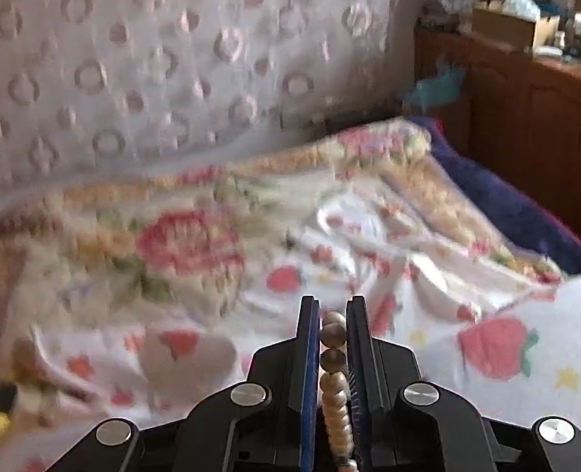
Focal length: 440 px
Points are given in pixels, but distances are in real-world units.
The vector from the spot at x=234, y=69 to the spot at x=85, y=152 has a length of 0.80 metres.
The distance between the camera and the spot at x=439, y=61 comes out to 1.90 metres.
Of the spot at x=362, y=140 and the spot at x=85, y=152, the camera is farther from the spot at x=85, y=152.
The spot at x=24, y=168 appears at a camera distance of 1.78 metres.
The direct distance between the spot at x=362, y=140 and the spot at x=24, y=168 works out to 1.57 metres.
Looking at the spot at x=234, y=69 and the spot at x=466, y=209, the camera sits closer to the spot at x=466, y=209.
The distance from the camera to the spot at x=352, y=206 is 1.10 metres.
